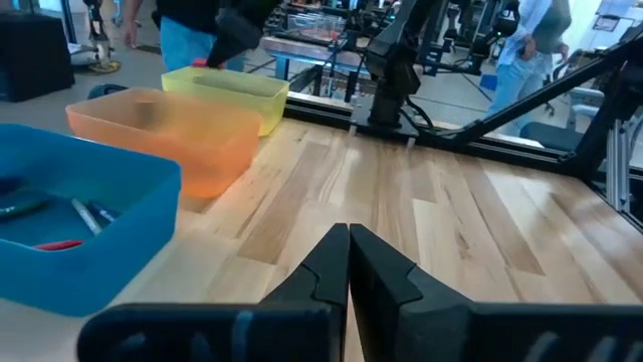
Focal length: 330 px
Out of the surface at x=589, y=79 and the surface at x=41, y=211, which is closer in? the surface at x=41, y=211
Out of the surface at x=533, y=146 and the surface at x=270, y=223, which is closer in? the surface at x=270, y=223
Estimate the camera's range to the surface at x=113, y=138. [cm] Roughly is fine. approx. 33 cm
I need to know if the surface at x=39, y=198 is closer than 20 cm to the camera. (yes/no) no
what depth is the surface at x=69, y=204 at
[cm] Roughly is fine. approx. 31 cm
